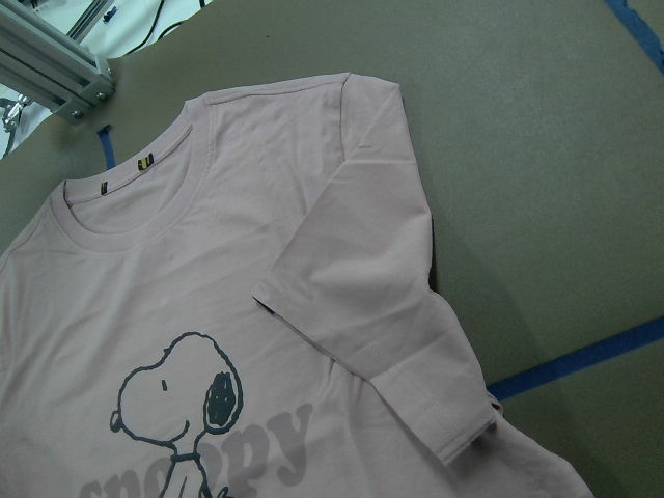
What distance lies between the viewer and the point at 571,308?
0.862 feet

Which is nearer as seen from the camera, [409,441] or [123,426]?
[409,441]

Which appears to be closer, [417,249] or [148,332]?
[417,249]

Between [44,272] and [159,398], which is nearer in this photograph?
[159,398]

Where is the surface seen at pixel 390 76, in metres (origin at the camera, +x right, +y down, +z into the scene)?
(0.041, -0.124, 0.347)

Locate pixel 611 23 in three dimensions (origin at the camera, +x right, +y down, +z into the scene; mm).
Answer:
(170, -137, 292)

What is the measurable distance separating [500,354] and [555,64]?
18.2cm

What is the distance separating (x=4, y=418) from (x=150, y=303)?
18.1 cm

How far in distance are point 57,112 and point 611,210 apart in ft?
1.56

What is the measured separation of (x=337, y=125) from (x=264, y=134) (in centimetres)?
6.4

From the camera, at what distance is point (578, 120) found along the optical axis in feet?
0.94

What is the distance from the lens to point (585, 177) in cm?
27.6

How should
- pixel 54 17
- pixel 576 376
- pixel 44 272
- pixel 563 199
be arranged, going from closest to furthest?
pixel 576 376 < pixel 563 199 < pixel 44 272 < pixel 54 17

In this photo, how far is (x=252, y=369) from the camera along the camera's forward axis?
33.3 centimetres

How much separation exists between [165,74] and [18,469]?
366 mm

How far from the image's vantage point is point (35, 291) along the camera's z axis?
446 millimetres

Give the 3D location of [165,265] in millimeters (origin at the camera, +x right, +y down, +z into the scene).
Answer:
(-136, 14, 389)

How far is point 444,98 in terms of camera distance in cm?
32.5

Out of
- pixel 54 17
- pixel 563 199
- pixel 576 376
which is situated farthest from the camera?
pixel 54 17

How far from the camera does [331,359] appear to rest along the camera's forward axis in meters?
0.31

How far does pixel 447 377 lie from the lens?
0.869 ft

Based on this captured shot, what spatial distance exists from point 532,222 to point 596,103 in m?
0.08

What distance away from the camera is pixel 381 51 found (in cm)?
35.6
